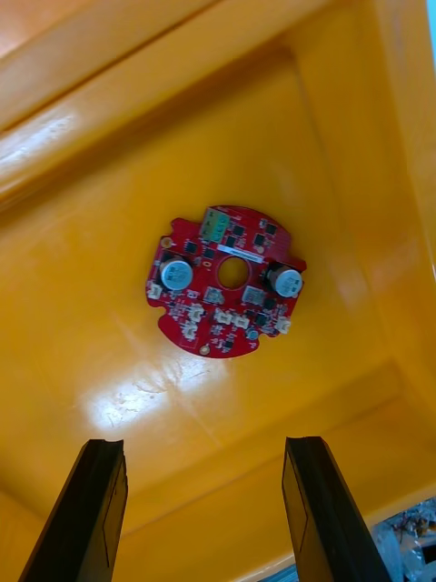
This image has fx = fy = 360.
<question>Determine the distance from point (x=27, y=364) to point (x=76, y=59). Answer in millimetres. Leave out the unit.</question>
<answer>177</answer>
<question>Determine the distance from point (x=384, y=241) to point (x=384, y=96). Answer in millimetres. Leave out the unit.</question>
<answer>81</answer>
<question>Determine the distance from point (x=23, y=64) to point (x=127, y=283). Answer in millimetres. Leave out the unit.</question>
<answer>121</answer>
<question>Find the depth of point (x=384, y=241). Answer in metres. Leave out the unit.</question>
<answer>0.189</answer>
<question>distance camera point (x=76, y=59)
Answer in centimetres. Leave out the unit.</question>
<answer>10.4</answer>
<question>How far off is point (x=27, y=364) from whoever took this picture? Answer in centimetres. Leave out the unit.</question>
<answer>21.7</answer>
